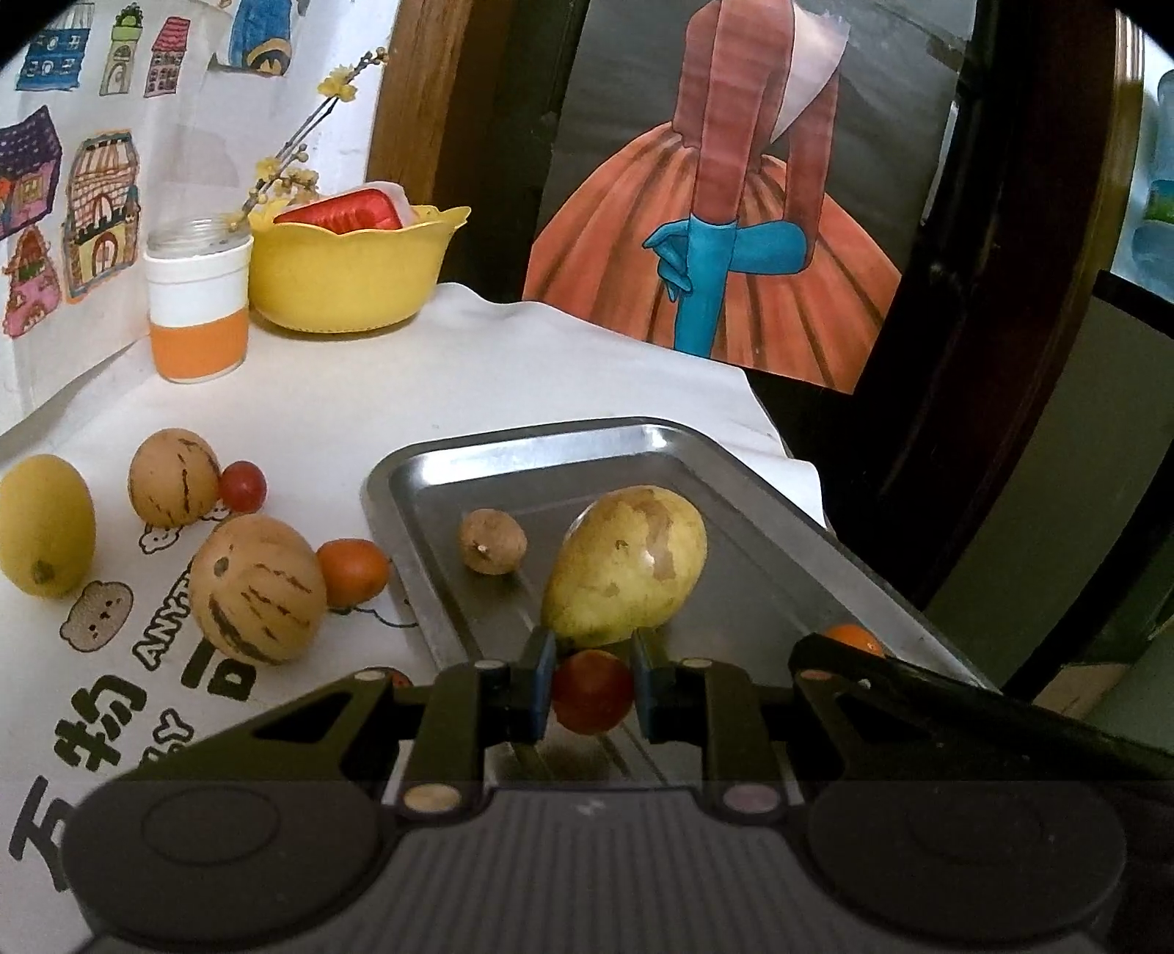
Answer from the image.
[INFO] the small brown nut-like fruit at pixel (491, 534) width across: 2.7 cm
